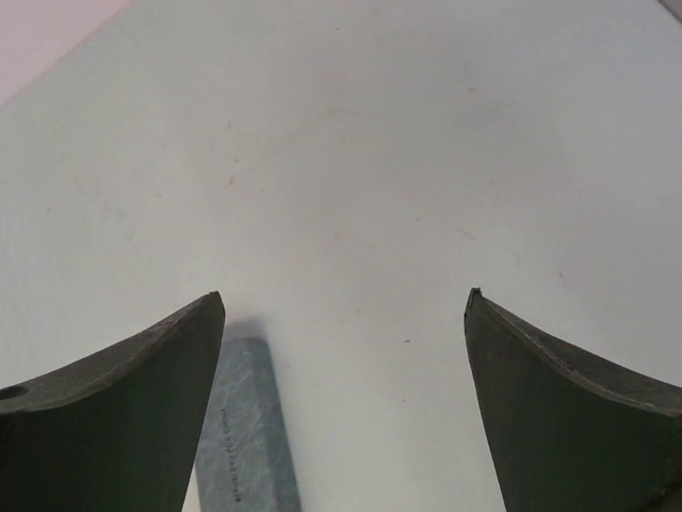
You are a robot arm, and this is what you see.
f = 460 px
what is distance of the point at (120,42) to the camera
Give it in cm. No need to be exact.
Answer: Roughly 54 centimeters
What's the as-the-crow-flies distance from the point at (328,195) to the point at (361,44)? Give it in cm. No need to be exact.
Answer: Roughly 15 centimeters
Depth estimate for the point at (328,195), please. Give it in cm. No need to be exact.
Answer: Roughly 40 centimeters
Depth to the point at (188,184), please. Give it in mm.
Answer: Roughly 457 millimeters
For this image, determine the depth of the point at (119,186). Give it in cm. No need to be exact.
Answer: Roughly 49 centimeters
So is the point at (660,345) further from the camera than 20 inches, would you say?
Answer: No
